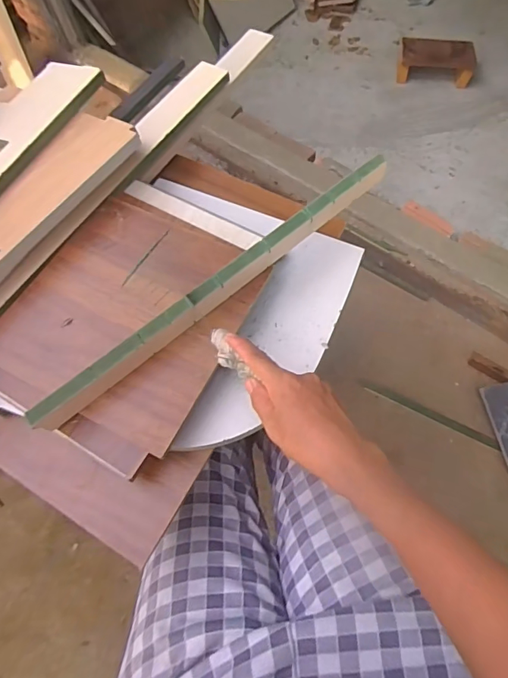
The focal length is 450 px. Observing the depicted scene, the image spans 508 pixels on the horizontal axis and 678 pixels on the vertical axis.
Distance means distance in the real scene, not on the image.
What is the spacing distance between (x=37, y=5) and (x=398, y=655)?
198.4 centimetres

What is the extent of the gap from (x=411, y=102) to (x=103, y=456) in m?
1.868

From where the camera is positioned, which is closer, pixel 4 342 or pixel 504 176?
pixel 4 342

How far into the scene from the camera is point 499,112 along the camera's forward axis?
1.682 meters

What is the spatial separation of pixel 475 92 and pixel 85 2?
5.146ft

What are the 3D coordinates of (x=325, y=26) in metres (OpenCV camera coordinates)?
(0.337, -1.498, 1.960)

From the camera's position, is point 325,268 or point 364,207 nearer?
point 325,268

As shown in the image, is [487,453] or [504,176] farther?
[504,176]

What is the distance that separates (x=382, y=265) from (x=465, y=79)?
1.130m

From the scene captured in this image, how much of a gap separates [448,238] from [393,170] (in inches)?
18.59

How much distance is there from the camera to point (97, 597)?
101.2cm

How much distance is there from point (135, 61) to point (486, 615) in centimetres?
217.8

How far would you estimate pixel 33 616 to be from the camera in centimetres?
100.9

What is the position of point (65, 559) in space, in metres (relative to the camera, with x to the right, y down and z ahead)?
(-0.385, 0.444, 1.050)

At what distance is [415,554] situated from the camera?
0.323m

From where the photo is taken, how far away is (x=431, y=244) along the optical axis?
1242 mm

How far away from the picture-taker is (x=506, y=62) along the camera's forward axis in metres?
1.779

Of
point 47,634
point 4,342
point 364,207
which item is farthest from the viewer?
point 364,207

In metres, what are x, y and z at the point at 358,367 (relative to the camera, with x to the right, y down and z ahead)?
(0.267, 0.065, 1.143)

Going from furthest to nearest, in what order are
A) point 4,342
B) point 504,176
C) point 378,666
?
1. point 504,176
2. point 4,342
3. point 378,666

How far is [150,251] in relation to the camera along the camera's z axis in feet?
1.803

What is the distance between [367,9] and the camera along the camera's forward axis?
2007 millimetres

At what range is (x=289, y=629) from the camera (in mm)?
446
